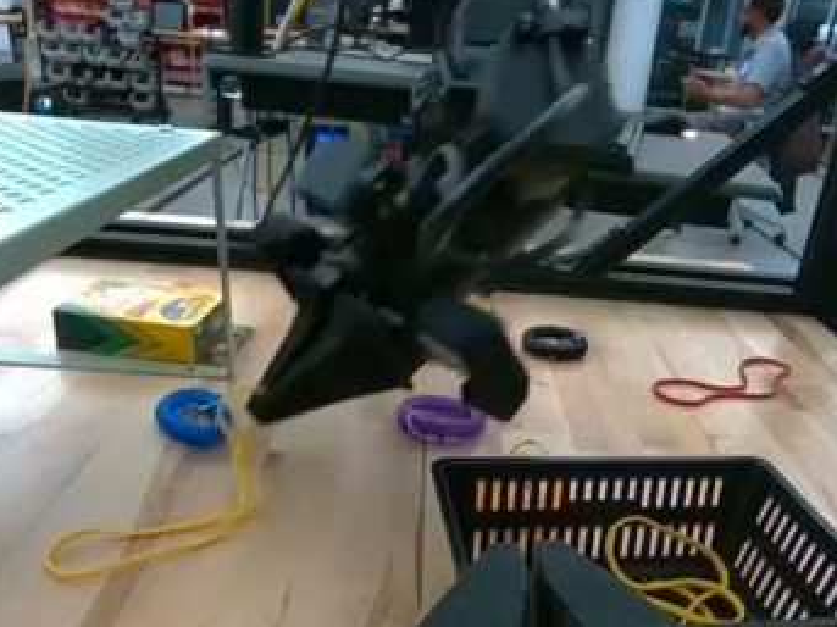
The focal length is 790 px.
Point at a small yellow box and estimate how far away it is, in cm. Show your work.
Pixel: (150, 323)
Edges: (54, 316), (224, 326)
Size in pixels = √((224 - 54)² + (326 - 316)²) = 170 px
Actual size ≈ 11.2 cm
Depth = focal length × actual size / size in pixels = 790 × 11.2 / 170 = 52.0 cm
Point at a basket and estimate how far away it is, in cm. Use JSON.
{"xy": [757, 542], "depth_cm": 35.3}
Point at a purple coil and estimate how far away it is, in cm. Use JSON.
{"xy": [438, 420], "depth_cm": 47.8}
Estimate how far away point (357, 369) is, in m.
0.41
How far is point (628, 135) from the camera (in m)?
1.17
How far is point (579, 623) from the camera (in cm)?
8.2
